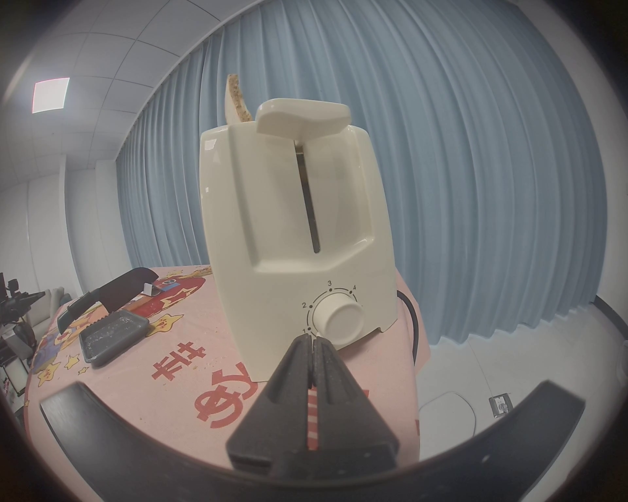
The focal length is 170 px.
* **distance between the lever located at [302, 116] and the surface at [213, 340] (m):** 0.20
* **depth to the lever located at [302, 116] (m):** 0.07
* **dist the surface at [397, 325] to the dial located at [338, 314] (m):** 0.08
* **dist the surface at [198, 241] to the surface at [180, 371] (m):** 1.43
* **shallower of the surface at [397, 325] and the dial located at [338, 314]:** dial located at [338, 314]
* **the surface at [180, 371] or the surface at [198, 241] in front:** surface at [180, 371]
